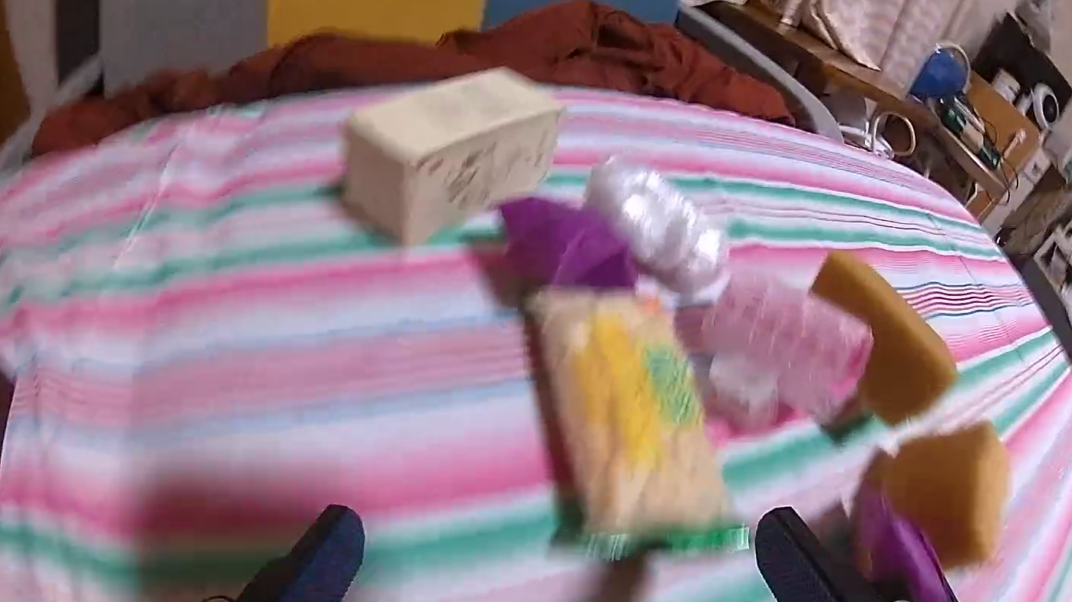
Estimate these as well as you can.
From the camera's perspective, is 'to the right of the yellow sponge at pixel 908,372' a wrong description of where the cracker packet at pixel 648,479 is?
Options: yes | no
yes
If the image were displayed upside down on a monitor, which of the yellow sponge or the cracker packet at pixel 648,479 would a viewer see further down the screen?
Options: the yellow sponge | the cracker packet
the yellow sponge
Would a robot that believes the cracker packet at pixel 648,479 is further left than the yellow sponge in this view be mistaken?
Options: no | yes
no
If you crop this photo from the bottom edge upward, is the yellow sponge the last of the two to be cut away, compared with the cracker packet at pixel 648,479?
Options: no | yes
yes
